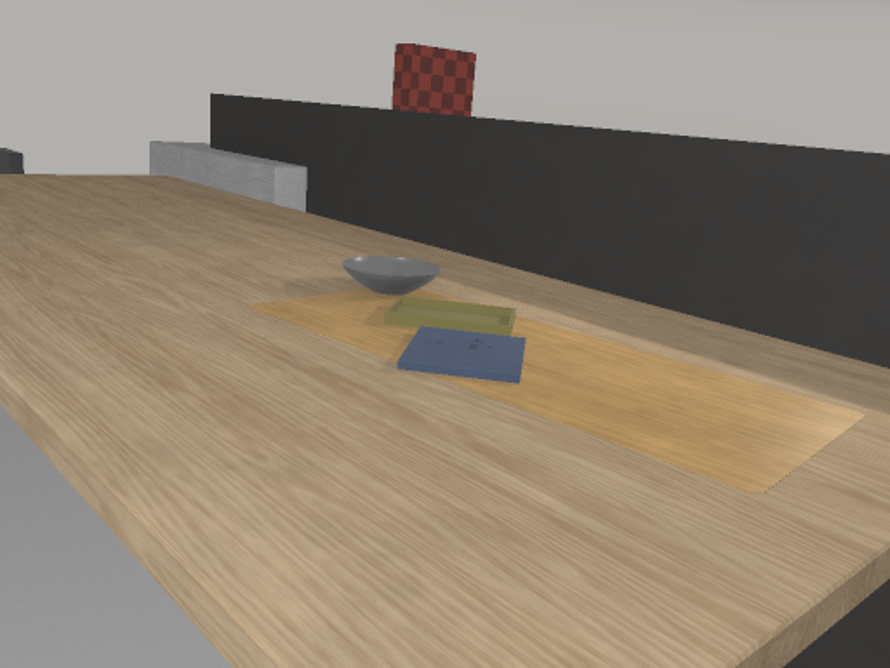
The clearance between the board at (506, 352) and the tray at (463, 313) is 0.022 m.
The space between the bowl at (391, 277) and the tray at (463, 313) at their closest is 0.024 m.
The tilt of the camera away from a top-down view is 75 degrees.
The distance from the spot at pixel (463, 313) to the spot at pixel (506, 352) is 0.162 m.
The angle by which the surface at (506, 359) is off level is 0 degrees.
